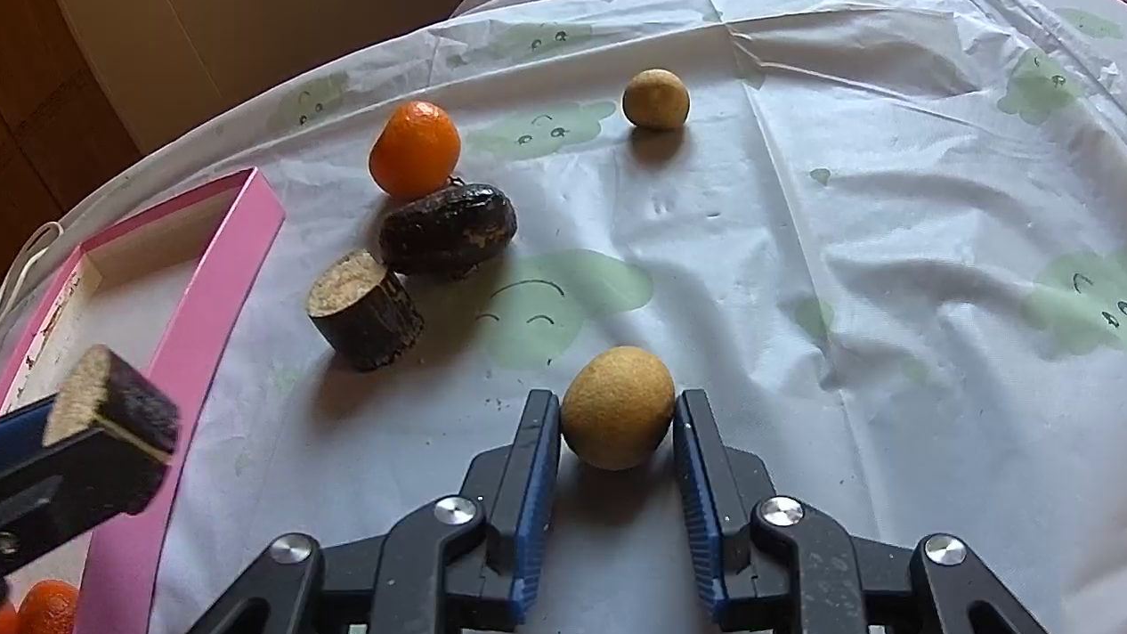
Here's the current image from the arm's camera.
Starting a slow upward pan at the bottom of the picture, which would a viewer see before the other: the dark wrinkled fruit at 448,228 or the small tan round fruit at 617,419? the small tan round fruit
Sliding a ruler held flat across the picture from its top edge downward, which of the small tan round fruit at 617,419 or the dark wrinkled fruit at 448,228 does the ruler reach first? the dark wrinkled fruit
